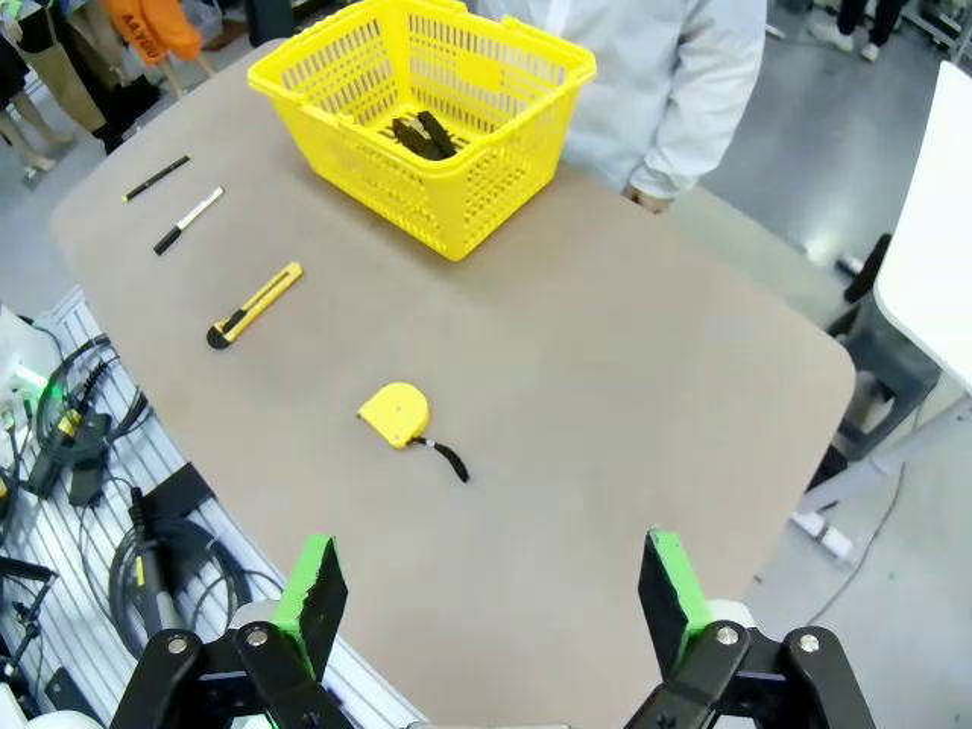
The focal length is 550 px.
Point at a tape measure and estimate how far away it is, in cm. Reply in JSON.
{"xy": [397, 415], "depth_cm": 53.2}
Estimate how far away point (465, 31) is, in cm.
59.7
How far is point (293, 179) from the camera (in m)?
0.72
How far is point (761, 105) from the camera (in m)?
2.13
